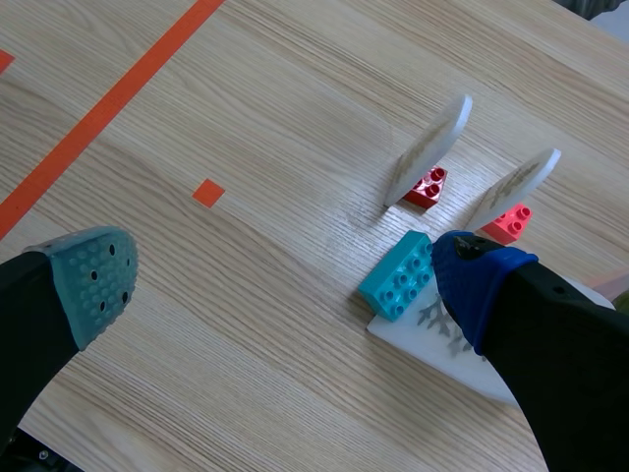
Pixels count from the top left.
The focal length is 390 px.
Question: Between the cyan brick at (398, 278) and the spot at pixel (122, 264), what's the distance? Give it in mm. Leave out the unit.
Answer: 210

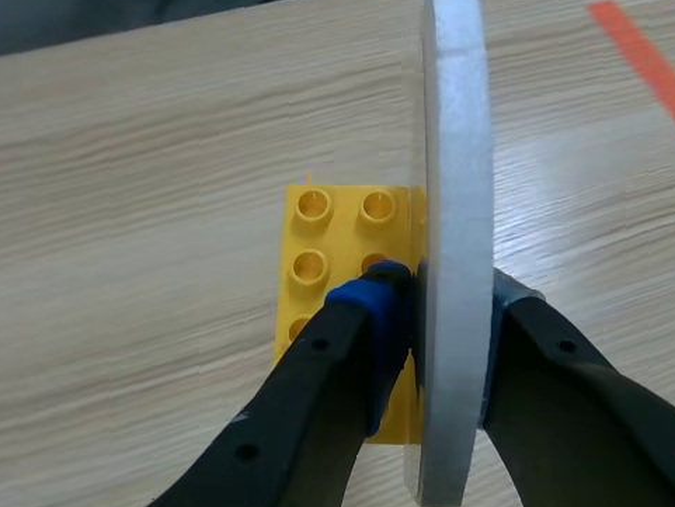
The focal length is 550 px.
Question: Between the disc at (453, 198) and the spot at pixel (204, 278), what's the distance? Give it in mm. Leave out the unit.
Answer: 171

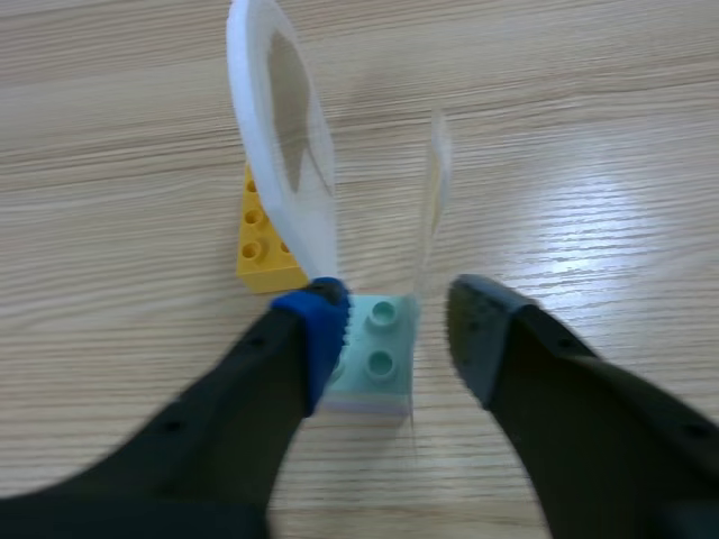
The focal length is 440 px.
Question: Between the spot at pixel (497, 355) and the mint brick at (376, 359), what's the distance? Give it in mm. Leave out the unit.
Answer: 50

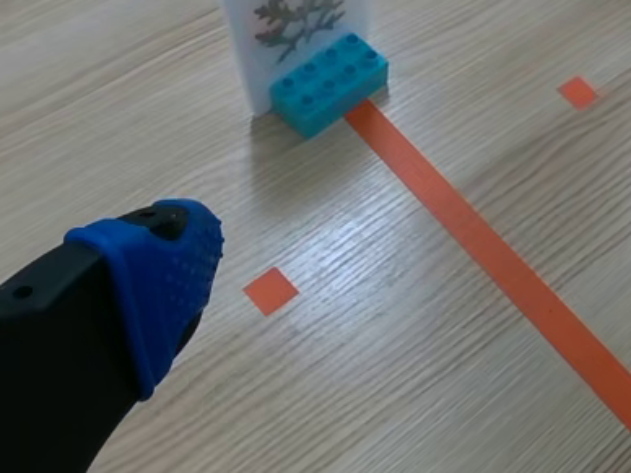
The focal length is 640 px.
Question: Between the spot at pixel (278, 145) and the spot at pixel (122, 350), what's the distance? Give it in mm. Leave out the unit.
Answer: 277

